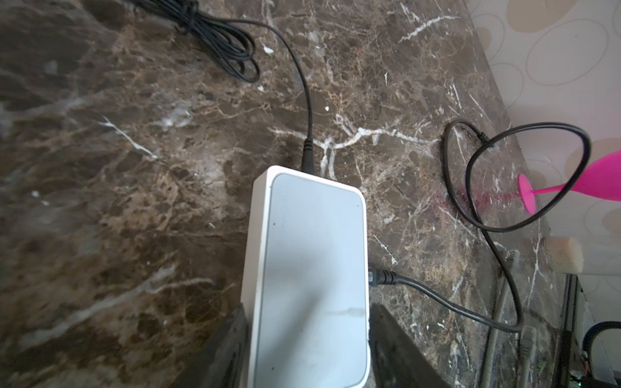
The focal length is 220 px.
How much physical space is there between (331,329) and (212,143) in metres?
0.111

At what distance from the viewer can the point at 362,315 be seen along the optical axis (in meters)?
0.121

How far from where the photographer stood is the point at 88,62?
0.320ft

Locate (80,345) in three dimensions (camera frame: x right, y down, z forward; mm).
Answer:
(-84, 52, 80)

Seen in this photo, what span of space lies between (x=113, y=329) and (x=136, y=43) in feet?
0.407

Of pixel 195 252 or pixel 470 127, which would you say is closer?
pixel 195 252

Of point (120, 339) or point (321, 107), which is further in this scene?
point (321, 107)

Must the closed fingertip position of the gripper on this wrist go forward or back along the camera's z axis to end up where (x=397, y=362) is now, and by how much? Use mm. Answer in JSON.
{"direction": "back", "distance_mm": 27}

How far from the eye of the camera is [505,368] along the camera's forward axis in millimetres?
244

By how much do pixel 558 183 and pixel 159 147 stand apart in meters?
0.724

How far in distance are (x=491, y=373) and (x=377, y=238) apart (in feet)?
0.668

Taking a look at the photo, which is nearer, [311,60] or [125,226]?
[125,226]

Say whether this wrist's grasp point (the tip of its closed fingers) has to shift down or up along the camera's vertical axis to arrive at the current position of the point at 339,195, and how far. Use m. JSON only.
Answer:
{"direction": "up", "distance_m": 0.050}

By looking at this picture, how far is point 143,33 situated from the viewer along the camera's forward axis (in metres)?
0.112

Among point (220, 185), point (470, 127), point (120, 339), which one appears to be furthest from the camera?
point (470, 127)

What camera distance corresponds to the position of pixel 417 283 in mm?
179

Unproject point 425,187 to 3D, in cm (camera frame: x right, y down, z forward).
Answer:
(12.4, -0.6, 22.7)

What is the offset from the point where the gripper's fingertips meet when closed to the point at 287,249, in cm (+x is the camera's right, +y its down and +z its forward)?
(-0.9, -2.6, 1.2)

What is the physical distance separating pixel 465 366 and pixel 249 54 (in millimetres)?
307

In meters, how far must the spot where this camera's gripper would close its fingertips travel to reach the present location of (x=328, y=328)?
0.022

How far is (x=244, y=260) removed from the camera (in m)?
0.117

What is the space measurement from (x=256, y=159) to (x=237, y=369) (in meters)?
0.095

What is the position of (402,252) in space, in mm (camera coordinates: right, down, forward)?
(82, 47, 187)

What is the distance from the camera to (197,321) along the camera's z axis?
100 mm

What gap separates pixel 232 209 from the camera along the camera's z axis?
0.389 feet

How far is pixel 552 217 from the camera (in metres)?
0.474

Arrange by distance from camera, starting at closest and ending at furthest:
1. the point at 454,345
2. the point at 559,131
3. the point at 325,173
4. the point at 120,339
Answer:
the point at 120,339
the point at 325,173
the point at 454,345
the point at 559,131
